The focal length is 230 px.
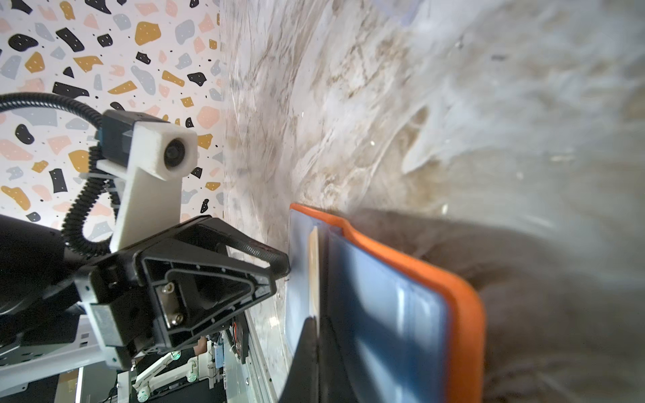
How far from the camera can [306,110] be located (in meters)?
0.151

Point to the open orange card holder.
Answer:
[464, 306]

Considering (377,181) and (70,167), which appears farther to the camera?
(70,167)

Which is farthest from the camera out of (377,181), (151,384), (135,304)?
(151,384)

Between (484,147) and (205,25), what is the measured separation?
74.4cm

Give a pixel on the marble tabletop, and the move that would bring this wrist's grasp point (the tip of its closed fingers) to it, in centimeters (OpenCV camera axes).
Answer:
(418, 104), offset (3.5, -8.1, -1.7)

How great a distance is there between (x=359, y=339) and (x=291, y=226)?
98mm

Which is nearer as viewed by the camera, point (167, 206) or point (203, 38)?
point (167, 206)

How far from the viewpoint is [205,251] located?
0.147 metres

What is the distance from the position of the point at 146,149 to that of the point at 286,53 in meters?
0.120

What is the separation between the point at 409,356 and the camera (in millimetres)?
61

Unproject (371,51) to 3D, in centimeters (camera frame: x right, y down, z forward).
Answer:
(2.2, -5.9, 9.6)

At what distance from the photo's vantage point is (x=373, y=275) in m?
0.076

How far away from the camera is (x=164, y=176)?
0.146m

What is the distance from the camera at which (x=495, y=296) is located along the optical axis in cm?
5.9

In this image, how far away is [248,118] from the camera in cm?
31.0

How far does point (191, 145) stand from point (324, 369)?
15.3 centimetres

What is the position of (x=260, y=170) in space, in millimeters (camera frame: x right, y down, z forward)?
(-67, -32, 262)

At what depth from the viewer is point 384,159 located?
3.60 inches
